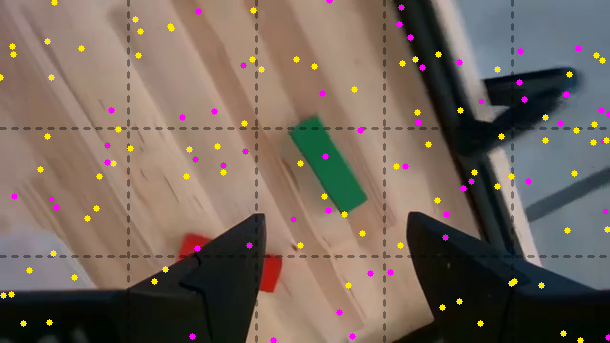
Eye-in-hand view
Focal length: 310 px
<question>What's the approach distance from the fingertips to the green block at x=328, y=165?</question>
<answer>About 120 millimeters.</answer>
